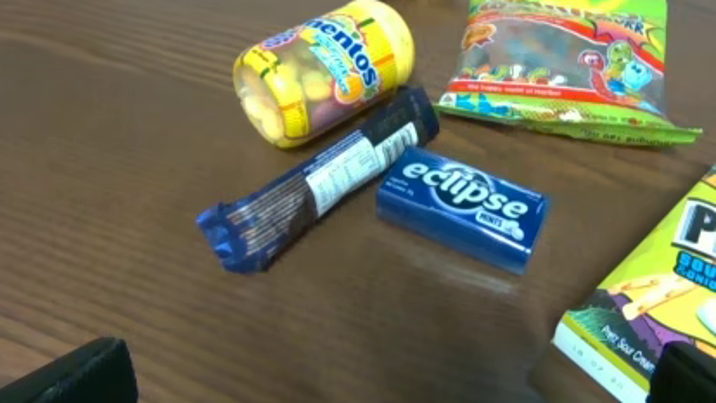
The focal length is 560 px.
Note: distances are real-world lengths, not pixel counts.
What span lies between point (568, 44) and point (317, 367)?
25.0 cm

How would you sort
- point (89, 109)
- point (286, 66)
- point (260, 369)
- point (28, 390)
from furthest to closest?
point (89, 109) > point (286, 66) > point (260, 369) > point (28, 390)

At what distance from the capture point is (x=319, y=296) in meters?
0.258

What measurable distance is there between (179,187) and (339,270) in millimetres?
99

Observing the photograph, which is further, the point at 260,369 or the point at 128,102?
the point at 128,102

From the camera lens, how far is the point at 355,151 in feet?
0.911

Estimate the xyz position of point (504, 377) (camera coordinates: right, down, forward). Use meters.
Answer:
(0.061, 0.073, 0.233)

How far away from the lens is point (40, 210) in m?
0.289

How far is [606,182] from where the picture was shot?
302mm

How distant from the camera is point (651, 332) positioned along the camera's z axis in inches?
8.30

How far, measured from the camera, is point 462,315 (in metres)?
0.251

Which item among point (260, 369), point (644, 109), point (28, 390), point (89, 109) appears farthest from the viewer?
point (89, 109)

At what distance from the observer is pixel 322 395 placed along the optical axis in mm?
229

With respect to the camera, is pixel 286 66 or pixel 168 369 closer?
pixel 168 369

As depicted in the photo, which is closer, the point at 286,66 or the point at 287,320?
the point at 287,320

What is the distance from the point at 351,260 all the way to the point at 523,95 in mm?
139

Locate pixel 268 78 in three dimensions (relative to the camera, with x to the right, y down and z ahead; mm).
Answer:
(-43, -60, 275)

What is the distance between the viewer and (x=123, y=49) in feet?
1.236

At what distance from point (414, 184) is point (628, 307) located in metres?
0.108

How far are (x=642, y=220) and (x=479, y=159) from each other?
91mm

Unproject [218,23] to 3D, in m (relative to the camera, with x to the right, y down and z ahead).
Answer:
(-0.099, -0.127, 0.398)

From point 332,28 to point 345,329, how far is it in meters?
0.153

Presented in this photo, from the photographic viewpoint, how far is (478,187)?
0.878ft
